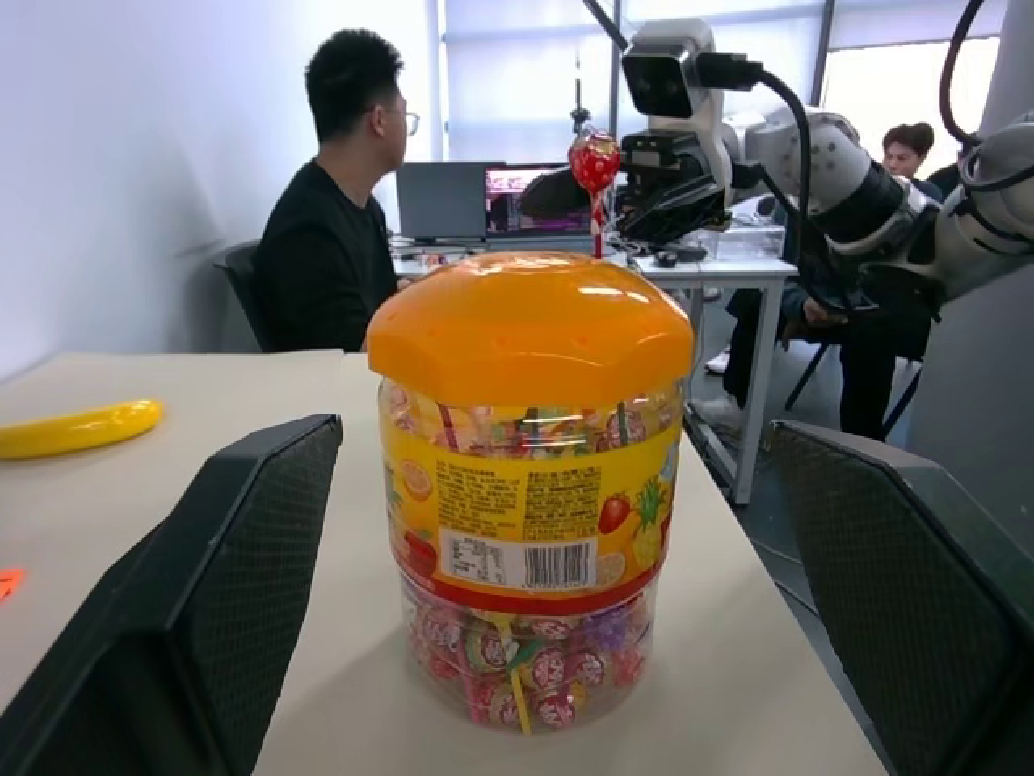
By real-world size, the winner out of the jar at (533, 367) and the orange lid at (514, 327) is the jar.
The real-world distance between the orange lid at (514, 327) and the red-wrapped lollipop at (593, 154) is approximately 15cm.
Edge to edge, the jar at (533, 367) spans 12cm.
